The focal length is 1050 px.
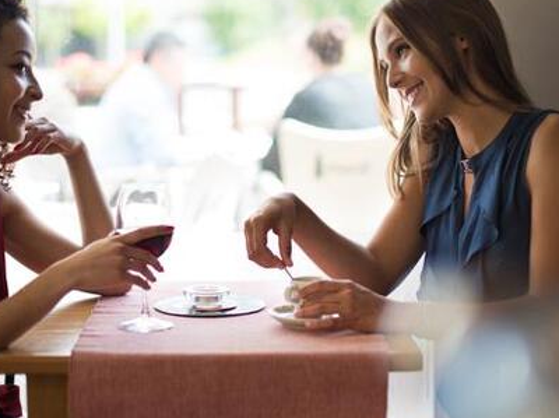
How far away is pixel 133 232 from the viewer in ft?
5.64

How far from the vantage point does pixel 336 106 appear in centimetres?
326

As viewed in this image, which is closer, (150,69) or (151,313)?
(151,313)

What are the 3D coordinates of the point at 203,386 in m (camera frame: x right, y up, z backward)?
(-0.11, -0.26, -1.55)

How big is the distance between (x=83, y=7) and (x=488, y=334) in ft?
5.62

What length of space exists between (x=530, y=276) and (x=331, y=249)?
0.44 metres

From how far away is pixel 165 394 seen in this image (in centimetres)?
155

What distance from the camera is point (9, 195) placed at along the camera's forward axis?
6.93 feet

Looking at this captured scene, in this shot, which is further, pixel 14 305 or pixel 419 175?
pixel 419 175

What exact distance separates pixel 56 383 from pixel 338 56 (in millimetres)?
1952

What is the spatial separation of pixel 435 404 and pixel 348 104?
3.18ft

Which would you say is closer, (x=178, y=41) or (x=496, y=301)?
(x=496, y=301)

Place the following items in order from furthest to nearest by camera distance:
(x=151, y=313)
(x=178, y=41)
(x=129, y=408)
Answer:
(x=178, y=41) → (x=151, y=313) → (x=129, y=408)

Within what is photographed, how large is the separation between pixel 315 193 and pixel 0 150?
1.38 metres

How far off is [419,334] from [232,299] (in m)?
0.38

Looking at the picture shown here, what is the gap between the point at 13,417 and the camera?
196 cm

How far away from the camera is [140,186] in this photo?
5.83 feet

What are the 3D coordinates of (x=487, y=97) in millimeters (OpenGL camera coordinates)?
(394, 212, -2003)

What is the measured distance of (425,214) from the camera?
7.08 feet

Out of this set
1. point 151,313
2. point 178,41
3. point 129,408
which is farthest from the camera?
point 178,41

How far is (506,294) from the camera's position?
1940mm

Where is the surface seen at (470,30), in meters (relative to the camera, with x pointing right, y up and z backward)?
(0.36, 0.34, -1.98)

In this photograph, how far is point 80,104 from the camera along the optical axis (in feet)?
10.8
